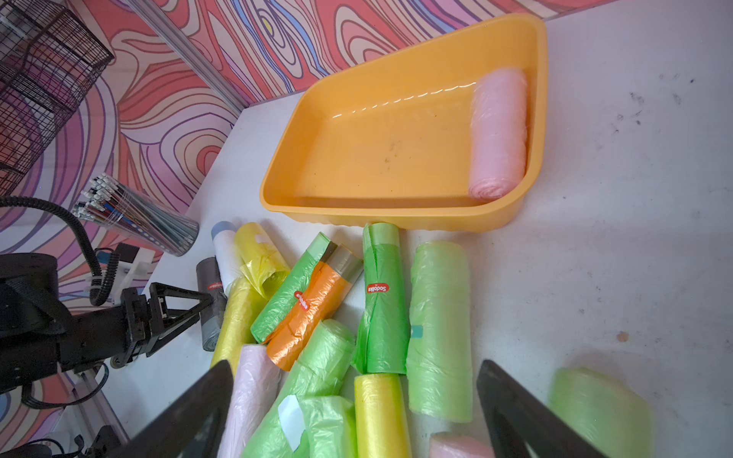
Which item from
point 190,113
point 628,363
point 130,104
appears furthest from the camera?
point 190,113

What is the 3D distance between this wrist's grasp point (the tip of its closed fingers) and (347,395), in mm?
212

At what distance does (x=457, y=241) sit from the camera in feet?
0.94

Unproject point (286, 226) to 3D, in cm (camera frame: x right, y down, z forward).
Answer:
(-11.5, -0.3, 44.2)

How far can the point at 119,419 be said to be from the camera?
44.1cm

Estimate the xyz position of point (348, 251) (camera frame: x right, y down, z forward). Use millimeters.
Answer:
(-7, 25, 305)

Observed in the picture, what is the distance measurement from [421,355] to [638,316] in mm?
166

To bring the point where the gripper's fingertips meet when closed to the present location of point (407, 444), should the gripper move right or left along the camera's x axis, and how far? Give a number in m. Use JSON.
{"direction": "right", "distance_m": 0.044}

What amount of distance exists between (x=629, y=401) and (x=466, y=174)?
22.8 centimetres

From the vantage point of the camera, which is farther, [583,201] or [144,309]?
[144,309]

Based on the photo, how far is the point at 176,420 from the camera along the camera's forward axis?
2.60 inches

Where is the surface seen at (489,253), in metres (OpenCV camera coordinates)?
(0.141, 0.024, 0.267)

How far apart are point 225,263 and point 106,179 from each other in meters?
0.27

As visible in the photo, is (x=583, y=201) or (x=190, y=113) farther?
(x=190, y=113)

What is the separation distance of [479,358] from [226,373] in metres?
0.22

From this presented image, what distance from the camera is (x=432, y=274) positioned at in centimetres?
23.6

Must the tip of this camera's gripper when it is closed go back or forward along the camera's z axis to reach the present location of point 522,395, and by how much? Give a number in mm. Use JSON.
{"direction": "back", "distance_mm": 20}

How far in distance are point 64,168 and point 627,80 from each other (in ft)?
3.00

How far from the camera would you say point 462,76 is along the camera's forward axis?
35.9 cm

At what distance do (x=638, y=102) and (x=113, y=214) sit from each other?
754 millimetres

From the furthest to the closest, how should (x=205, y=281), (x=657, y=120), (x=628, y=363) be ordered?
(x=205, y=281) → (x=657, y=120) → (x=628, y=363)

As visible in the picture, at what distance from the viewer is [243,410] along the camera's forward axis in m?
0.28

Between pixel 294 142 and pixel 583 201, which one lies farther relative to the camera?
pixel 294 142

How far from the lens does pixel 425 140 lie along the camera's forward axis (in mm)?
369

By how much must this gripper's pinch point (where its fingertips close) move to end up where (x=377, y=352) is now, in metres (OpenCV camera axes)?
(0.022, 0.056, 0.143)

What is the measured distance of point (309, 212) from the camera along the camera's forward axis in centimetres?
32.0

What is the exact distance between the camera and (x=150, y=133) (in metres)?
0.63
